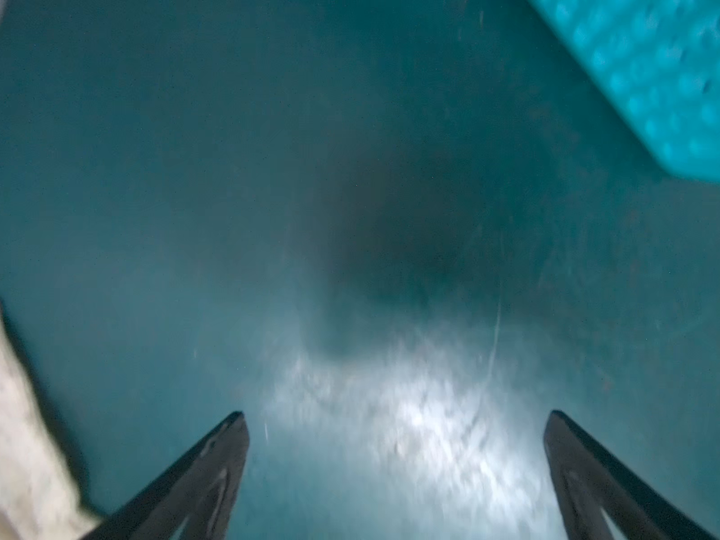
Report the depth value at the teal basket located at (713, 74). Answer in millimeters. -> The camera is 85mm from the teal basket.
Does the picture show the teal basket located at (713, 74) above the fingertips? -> Yes.
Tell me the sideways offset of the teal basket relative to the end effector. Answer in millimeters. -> That's 91mm right.
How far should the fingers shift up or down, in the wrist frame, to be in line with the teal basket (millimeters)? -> You need 94mm up.
